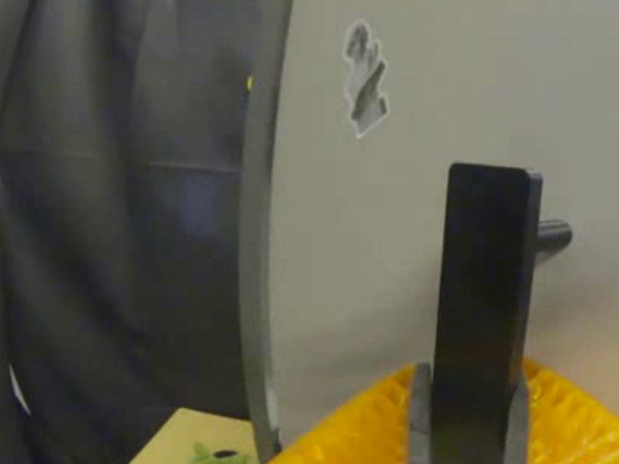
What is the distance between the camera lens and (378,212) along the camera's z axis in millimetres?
180

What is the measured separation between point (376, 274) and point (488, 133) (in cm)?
7.3

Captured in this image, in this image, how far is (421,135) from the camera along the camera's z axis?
160 mm

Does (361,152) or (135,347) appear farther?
(135,347)

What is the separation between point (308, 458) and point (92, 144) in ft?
2.37

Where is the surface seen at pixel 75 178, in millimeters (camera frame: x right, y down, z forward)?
(-373, -72, 717)

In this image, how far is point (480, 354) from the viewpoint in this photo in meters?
0.10

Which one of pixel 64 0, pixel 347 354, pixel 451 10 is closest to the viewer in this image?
pixel 451 10

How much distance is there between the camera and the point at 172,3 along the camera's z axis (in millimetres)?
657

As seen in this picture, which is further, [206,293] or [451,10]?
[206,293]

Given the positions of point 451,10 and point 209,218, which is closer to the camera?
point 451,10

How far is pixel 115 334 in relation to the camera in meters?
0.78

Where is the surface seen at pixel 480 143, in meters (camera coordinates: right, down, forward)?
(0.051, -0.030, 0.140)

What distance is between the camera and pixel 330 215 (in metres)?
0.20

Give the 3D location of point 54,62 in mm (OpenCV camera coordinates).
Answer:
(-423, -264, 674)

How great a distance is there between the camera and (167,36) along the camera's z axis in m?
0.67

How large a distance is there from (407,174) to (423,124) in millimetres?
20

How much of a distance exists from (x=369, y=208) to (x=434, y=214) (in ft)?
0.10

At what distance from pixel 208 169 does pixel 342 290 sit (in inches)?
21.94

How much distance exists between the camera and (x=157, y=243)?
0.74 m

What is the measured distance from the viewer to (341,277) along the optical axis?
19.9cm

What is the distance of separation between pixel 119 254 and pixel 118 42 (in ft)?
1.18

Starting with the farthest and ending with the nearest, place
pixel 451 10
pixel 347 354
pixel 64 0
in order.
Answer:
pixel 64 0
pixel 347 354
pixel 451 10
